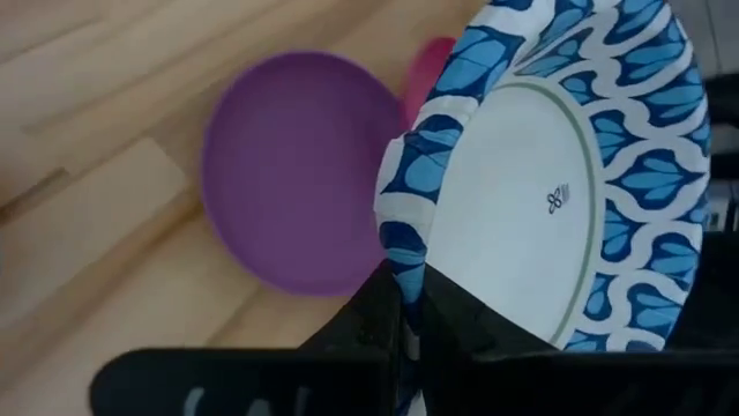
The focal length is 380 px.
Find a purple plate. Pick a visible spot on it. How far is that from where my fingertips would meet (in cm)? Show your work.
Where the fingertips would meet: pixel (406, 277), depth ≈ 11.0 cm
Purple plate: pixel (304, 127), depth ≈ 30.9 cm
Ahead = object depth - fingertip depth = 30.9 - 11.0 = 19.9 cm
Right of the fingertips ≈ -6.6 cm
Down from the fingertips ≈ -8.9 cm
Straight-line distance = sqrt(ahead^2 + right^2 + down^2) = sqrt(19.9^2 + (-6.6)^2 + (-8.9)^2) = 22.8 cm
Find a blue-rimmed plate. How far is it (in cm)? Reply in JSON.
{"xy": [543, 180], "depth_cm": 16.2}
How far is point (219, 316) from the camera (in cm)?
27.9
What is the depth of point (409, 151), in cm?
8.6
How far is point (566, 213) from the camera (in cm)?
17.0
